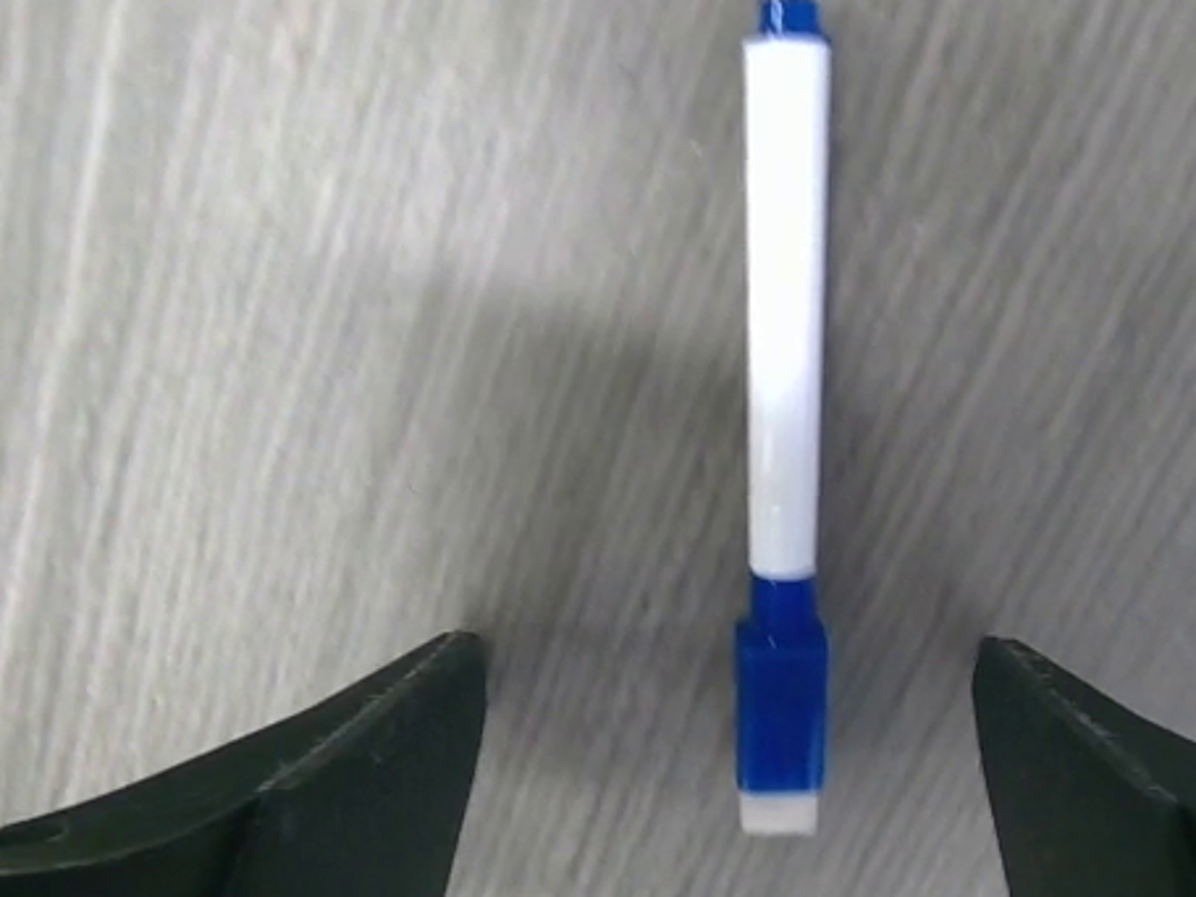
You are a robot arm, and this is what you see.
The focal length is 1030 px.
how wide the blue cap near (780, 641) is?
approximately 1.2 cm
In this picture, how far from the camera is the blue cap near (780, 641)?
approximately 14.1 cm
